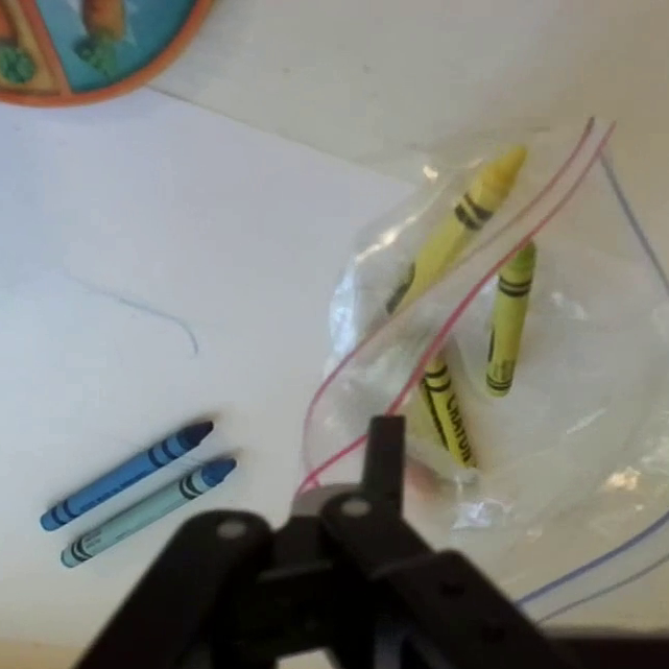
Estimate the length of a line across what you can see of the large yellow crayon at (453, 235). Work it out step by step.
Physical span ≈ 6.0 cm
Edges: (395, 310), (522, 146)
Span in the image = √((522 − 395)² + (310 − 146)²) = 207 px
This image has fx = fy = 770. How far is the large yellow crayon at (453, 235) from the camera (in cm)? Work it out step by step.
Distance from the camera = focal length × physical span / span in the image = 770 × 6.0 / 207 = 22.3 cm
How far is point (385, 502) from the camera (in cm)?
12.5
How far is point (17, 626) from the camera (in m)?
0.343
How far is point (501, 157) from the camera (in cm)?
19.9
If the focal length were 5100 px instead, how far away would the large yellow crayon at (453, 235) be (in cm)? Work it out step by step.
Distance from the camera = focal length × physical span / span in the image = 5100 × 6.0 / 207 = 147.8 cm
